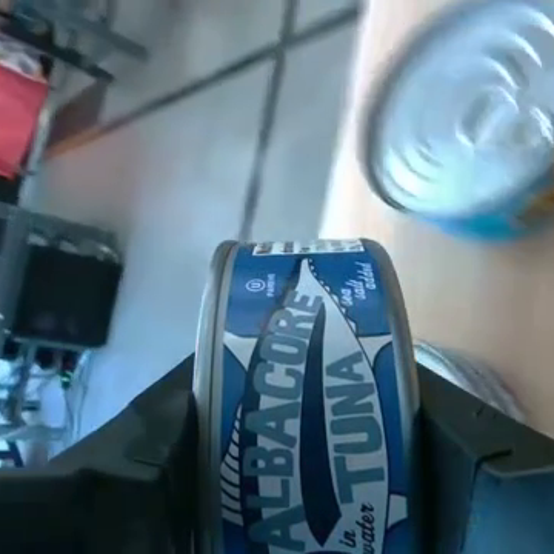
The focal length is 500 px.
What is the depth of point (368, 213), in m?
0.24
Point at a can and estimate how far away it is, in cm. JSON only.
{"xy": [303, 370], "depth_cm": 7.5}
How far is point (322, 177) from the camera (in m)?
1.61
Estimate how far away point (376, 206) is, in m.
0.23
